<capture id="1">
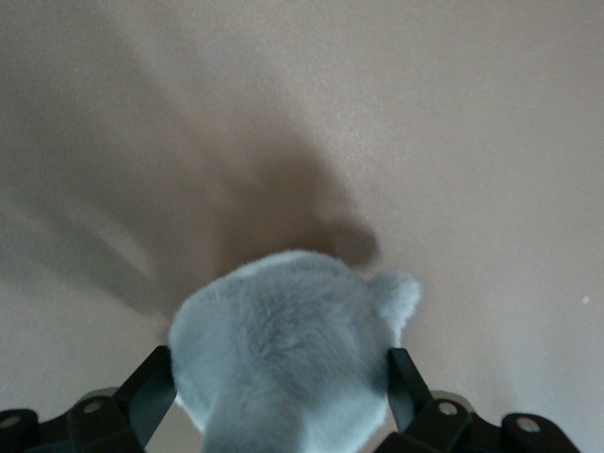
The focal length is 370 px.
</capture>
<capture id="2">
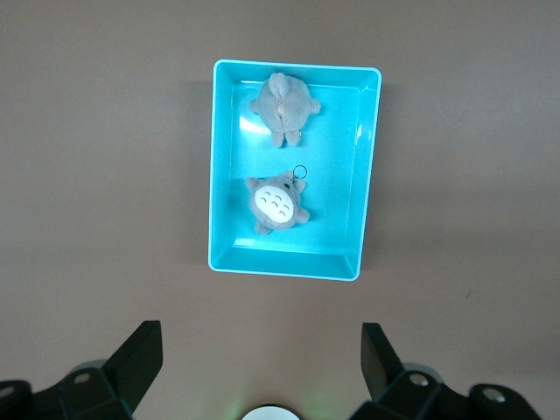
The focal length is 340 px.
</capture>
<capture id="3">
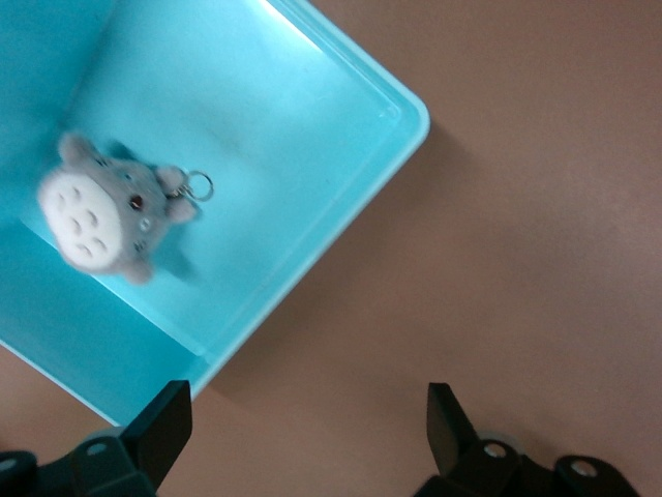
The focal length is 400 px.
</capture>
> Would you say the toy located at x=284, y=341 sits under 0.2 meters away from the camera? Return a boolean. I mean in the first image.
True
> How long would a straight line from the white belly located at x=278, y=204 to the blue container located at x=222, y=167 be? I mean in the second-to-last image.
Around 0.11 meters, point to point.
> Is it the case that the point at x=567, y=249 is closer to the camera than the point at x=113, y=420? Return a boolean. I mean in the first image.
False
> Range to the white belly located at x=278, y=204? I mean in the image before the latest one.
I'd estimate 0.55 meters.
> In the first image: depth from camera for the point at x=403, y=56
Depth: 0.13 meters.
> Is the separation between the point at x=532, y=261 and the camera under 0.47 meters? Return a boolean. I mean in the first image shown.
True
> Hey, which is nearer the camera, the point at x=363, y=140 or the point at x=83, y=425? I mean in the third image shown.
The point at x=363, y=140, I think.
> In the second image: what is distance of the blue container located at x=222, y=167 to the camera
Depth: 0.57 meters.
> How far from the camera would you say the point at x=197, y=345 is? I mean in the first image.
I'd say 0.13 meters.
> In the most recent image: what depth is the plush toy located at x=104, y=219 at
About 0.28 meters from the camera.
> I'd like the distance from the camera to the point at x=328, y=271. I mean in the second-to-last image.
About 0.56 meters.
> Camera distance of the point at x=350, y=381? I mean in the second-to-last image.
0.68 meters.
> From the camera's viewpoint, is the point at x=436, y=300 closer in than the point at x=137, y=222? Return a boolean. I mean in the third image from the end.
False
